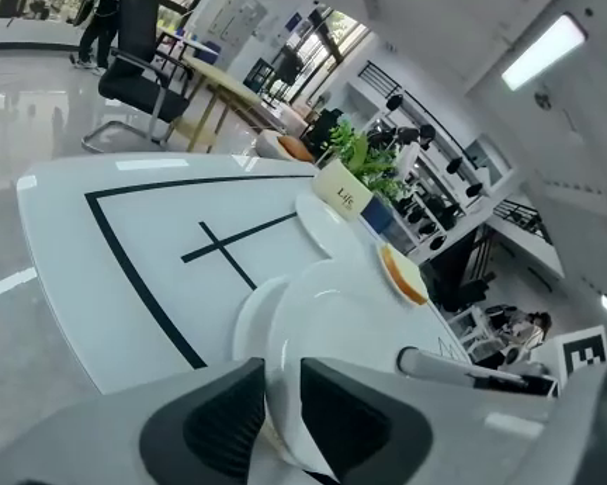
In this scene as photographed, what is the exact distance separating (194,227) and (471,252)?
7.663m

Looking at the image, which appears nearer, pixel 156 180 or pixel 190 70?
pixel 156 180

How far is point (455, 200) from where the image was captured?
8.724ft

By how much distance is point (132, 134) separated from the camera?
4.163 ft

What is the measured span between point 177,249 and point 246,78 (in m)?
5.384

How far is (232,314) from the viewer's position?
5.40 inches

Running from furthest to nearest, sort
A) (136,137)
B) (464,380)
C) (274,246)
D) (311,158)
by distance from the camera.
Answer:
(311,158) → (136,137) → (274,246) → (464,380)

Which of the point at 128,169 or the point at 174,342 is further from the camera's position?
the point at 128,169

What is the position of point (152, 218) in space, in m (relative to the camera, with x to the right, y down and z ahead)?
(-0.114, -0.020, 0.138)

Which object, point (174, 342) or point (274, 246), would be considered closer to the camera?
point (174, 342)

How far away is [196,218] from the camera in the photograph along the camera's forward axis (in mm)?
170

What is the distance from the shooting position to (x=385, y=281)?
15.14 inches

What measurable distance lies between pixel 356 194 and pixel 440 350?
38.0cm

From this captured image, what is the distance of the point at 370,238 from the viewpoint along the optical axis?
0.496 m

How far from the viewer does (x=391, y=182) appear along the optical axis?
0.420m

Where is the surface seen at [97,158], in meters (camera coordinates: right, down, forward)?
(-0.176, -0.077, 0.130)

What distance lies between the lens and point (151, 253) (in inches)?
4.77

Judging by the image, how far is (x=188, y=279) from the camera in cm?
13.0

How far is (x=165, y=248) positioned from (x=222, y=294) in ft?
0.175

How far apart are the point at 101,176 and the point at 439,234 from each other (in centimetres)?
344.7

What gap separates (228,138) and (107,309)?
278.5cm

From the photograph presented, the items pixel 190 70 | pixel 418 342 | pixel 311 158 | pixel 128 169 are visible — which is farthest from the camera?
pixel 311 158

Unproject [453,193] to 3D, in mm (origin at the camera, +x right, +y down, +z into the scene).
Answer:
(2098, -700, 2659)
